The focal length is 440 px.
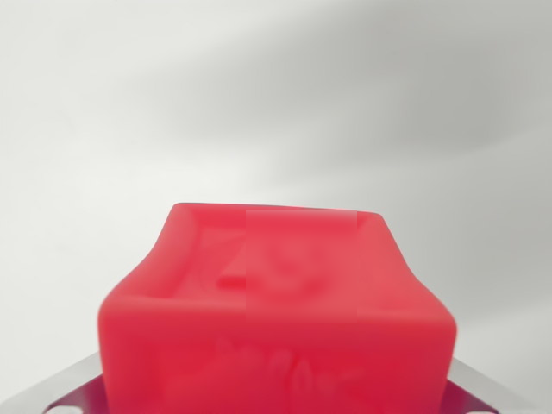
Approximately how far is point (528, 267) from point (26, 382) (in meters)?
0.34

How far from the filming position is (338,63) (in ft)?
0.78

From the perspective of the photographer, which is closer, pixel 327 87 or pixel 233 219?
pixel 233 219

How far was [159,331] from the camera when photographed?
2.70 inches

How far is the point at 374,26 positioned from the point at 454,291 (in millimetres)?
167

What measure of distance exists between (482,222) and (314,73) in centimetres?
13.4

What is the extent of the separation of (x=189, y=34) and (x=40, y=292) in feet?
0.61

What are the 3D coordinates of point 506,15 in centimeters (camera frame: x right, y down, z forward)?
(11.8, -10.1, 23.1)

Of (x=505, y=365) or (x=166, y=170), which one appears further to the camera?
(x=505, y=365)

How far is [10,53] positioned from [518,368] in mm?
366

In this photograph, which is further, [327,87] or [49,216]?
[49,216]

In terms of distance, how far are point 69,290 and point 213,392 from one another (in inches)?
9.59

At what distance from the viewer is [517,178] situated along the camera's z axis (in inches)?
10.09

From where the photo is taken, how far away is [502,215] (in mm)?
263

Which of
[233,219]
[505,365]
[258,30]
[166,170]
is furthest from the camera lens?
[505,365]

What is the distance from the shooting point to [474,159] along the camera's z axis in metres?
0.25

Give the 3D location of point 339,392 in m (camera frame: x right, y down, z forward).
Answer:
(0.010, 0.031, 0.074)

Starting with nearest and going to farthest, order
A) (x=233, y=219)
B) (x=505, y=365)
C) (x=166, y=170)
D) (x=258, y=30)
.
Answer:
(x=233, y=219) → (x=258, y=30) → (x=166, y=170) → (x=505, y=365)

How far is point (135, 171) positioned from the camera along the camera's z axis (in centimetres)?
25.9

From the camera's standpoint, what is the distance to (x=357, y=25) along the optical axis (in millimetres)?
233

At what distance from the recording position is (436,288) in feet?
0.91

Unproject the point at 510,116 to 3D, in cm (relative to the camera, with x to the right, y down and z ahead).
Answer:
(12.8, -5.1, 24.6)

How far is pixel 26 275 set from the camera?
0.28 metres
